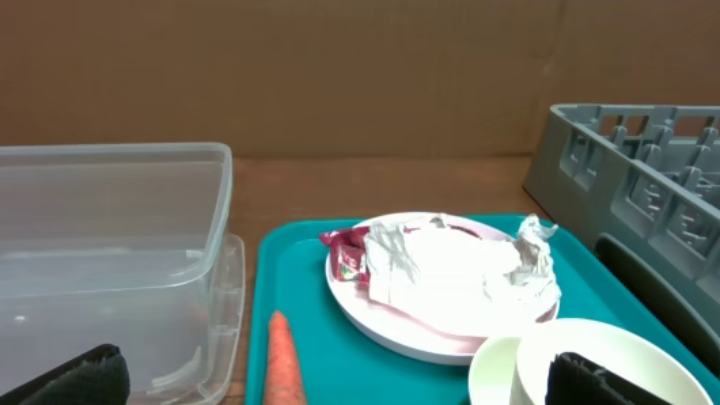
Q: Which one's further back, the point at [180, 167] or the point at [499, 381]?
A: When the point at [180, 167] and the point at [499, 381] are compared by camera distance, the farther is the point at [180, 167].
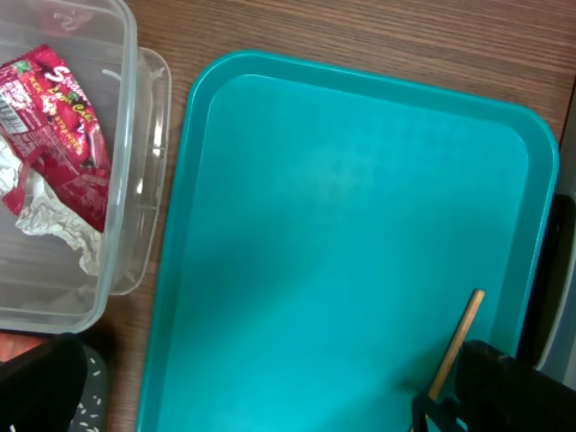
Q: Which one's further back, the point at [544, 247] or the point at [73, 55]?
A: When the point at [544, 247] and the point at [73, 55] are compared by camera distance, the farther is the point at [544, 247].
